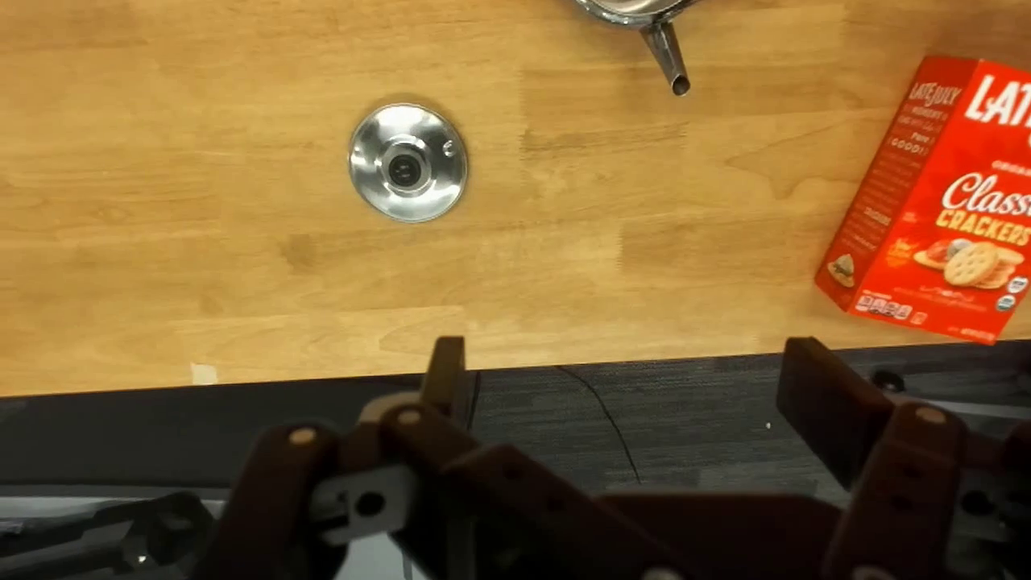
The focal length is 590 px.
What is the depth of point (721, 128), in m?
0.467
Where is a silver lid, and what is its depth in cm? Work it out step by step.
Pixel: (406, 162)
Edge pixels: (349, 163), (466, 163)
Size in pixels = 466 - 349 = 117 px
Real size ≈ 9.3 cm
Distance = focal length × real size / size in pixels = 590 × 9.3 / 117 = 46.9 cm
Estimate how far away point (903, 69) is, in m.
0.450
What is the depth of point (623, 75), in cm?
45.0
